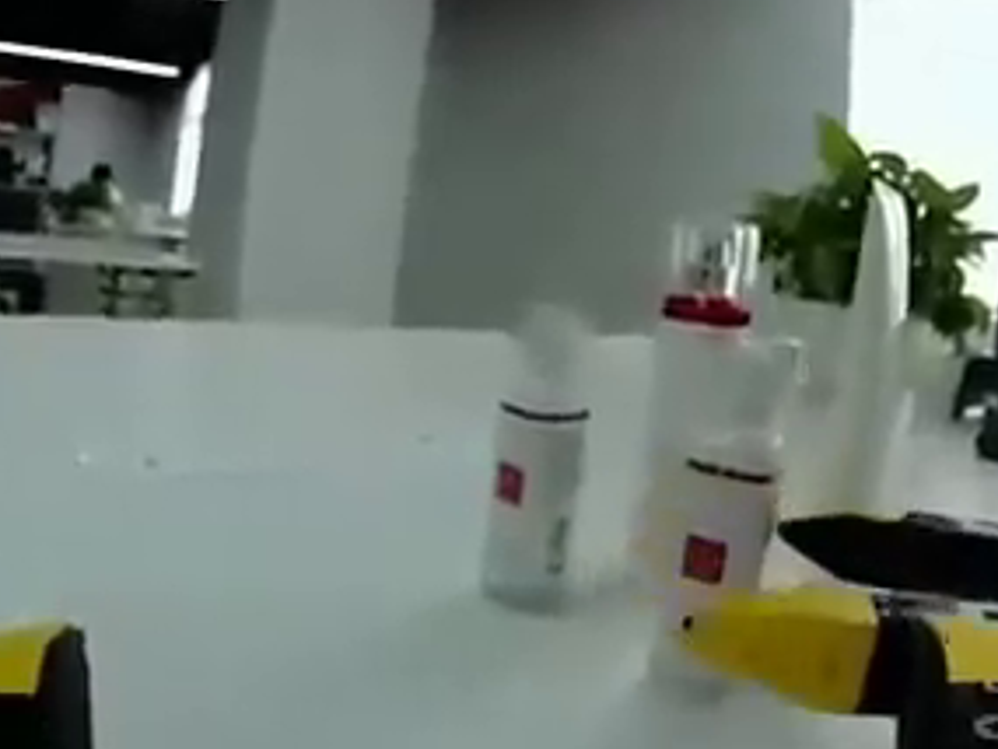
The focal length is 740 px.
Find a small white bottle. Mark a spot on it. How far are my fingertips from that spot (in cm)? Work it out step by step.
Where the fingertips would meet: pixel (460, 581), depth ≈ 12.4 cm
Small white bottle: pixel (548, 407), depth ≈ 28.8 cm
Forward = object depth - fingertip depth = 28.8 - 12.4 = 16.4 cm
Right of the fingertips ≈ 3.1 cm
Down from the fingertips ≈ -0.6 cm
Total distance = √(forward² + right² + down²) = √(16.4² + 3.1² + (-0.6)²) = 16.7 cm
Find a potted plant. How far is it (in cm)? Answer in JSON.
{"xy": [810, 232], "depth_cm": 91.7}
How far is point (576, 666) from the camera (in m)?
0.24
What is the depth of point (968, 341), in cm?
82.2
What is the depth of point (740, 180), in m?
2.52
